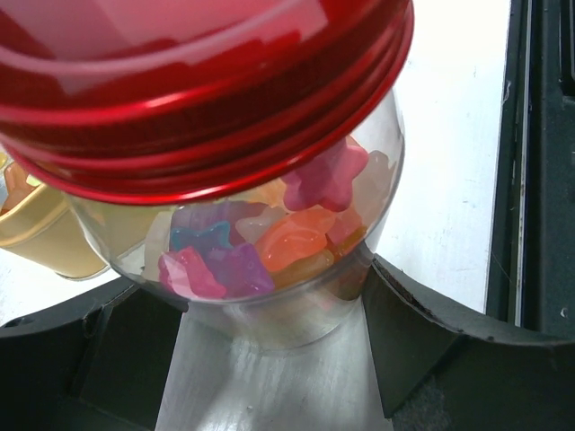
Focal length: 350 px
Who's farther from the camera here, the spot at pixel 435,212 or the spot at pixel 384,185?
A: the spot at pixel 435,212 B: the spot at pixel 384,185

A

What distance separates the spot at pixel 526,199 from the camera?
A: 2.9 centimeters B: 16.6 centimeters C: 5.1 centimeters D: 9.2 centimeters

B

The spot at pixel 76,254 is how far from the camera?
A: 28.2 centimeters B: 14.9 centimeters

B

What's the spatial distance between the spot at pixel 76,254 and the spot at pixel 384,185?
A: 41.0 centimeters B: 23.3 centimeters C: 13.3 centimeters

C

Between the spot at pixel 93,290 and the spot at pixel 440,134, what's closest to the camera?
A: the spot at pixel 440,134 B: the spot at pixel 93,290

B

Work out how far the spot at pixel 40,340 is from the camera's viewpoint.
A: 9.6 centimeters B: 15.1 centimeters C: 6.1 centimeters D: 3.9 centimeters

C

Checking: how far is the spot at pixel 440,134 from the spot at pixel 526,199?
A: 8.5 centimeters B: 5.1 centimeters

B

